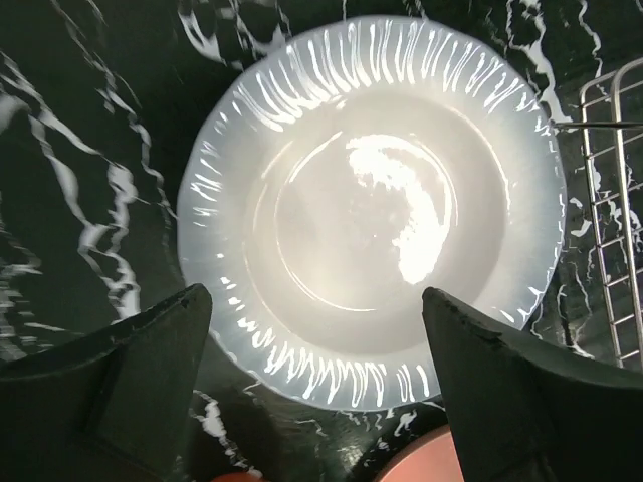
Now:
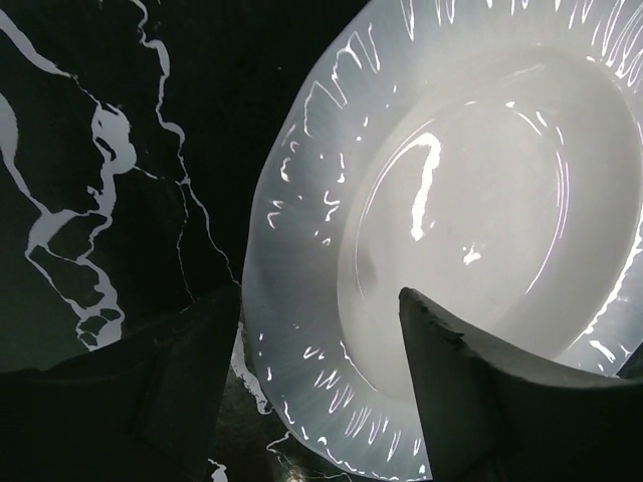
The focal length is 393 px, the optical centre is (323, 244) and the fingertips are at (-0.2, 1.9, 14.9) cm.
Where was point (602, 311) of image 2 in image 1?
[491, 281]
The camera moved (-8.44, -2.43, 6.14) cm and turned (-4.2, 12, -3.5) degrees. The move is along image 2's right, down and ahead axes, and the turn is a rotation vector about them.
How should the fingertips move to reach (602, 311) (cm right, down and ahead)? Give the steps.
Same point in image 1: (491, 281)
Lens distortion: small
With the camera's turn undone = (491, 281) rotated by (4.2, -12, 3.5) degrees = (398, 258)
Disparity in x = 398 − 602 = -204 px
Pixels from centre = 398 − 323 = 75 px
Depth = (focal length × move right − pixels from centre × move ahead) ÷ disparity = (393 × (-8.44) − 75 × 6.14) ÷ (-204) = (-3316.92 − 460.5) ÷ (-204) = -3777.42 ÷ (-204) = 18.5 cm
Right of the camera ≈ 13.3 cm
Down from the camera ≈ 3.2 cm
From the fingertips = (right, down, depth) − fingertips = (13.3, 3.2, 18.5) − (-0.2, 1.9, 14.9) = (13.5, 1.3, 3.6) cm
Between the fingers? no
